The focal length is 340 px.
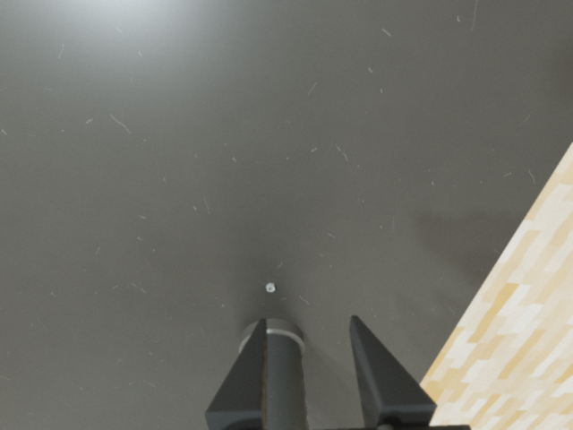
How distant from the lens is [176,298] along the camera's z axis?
1.409 ft

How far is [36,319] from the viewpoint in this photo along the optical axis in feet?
1.437

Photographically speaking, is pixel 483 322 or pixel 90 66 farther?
pixel 483 322

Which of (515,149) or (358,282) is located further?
(358,282)

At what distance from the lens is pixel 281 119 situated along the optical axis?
0.312m

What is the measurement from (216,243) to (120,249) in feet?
0.352

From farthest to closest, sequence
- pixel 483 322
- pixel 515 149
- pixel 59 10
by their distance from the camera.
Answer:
pixel 483 322
pixel 515 149
pixel 59 10

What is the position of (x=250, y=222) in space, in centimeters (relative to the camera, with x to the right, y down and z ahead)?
(-3.9, 0.8, 37.2)

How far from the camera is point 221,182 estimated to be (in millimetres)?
344

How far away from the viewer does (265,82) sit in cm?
29.4

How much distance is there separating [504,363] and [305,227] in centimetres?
186.0

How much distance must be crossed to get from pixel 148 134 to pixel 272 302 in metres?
0.250

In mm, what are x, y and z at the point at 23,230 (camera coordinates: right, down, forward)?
(-279, 17, 364)

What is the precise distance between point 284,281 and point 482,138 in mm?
263

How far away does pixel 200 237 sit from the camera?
380 millimetres

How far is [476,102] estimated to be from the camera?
1.022ft

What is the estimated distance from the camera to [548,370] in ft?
5.806
